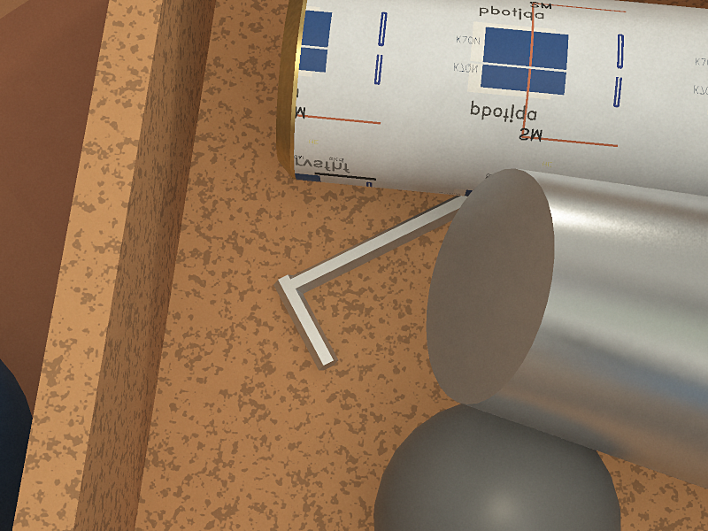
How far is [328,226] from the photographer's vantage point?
367 mm

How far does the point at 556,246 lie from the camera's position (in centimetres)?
26.0

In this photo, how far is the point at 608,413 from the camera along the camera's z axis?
0.272 metres

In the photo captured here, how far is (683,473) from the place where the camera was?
11.50 inches

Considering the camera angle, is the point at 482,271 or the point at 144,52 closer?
the point at 482,271

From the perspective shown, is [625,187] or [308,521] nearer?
[625,187]

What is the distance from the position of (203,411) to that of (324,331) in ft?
0.125

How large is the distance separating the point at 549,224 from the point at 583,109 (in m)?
0.067

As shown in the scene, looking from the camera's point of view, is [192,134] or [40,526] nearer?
[40,526]

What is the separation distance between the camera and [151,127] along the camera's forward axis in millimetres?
310

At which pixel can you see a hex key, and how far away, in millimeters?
[346,263], 358 millimeters

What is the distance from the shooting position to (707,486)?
0.984 feet

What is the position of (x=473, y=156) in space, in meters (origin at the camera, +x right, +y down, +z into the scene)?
(0.029, -0.027, 0.329)

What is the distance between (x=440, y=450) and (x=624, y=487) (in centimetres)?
7.1

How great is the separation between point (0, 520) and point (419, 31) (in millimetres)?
156

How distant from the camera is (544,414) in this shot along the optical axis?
27.4 centimetres

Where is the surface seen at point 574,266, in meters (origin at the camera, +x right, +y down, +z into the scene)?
(0.043, 0.000, 0.260)

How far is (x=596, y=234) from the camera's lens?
26.5 centimetres
